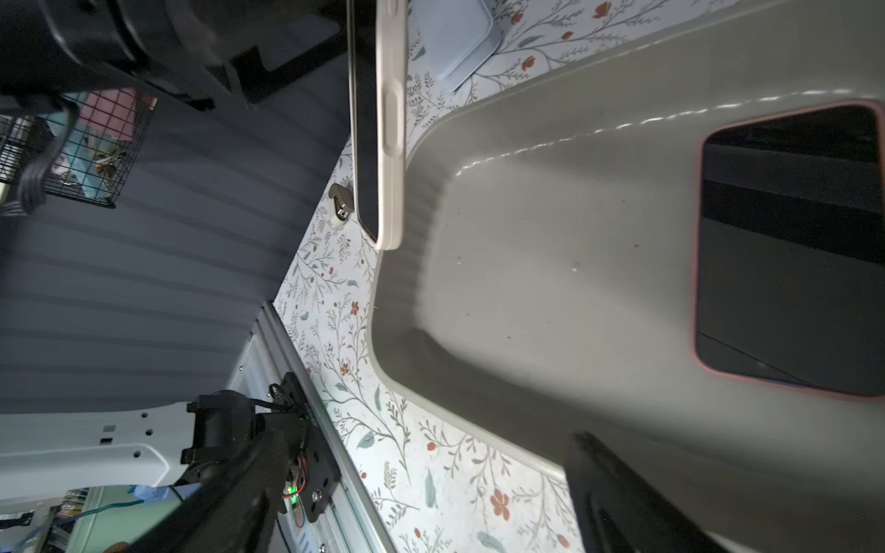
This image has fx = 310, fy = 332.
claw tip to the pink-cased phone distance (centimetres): 22.7
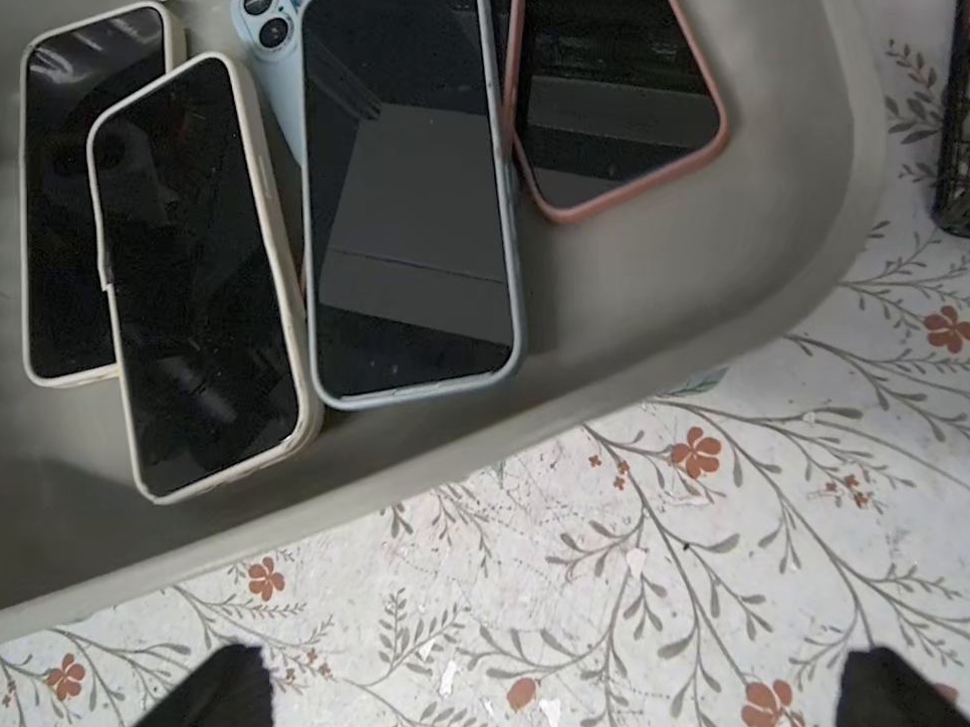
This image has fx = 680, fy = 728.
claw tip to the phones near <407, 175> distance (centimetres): 18.4
